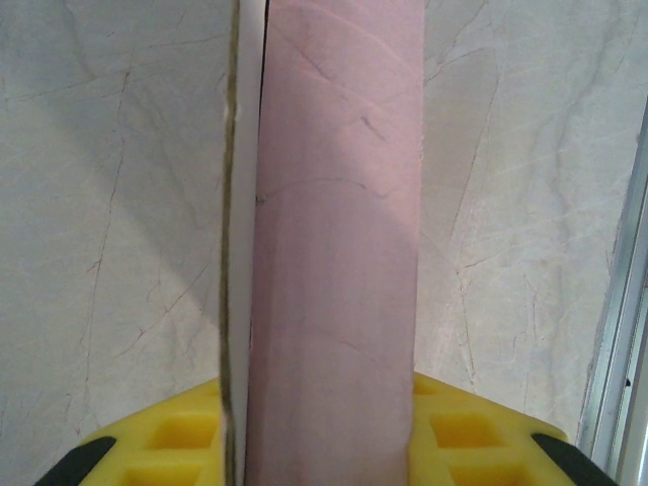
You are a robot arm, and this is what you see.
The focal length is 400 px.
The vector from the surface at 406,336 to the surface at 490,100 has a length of 20.7 centimeters.
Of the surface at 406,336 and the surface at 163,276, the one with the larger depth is the surface at 163,276.
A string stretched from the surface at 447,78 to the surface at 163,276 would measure 18.5 centimeters.
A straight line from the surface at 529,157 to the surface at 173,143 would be 19.2 centimeters long.
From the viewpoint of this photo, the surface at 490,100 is 22.4 centimeters away.
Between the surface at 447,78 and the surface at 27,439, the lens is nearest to the surface at 27,439.
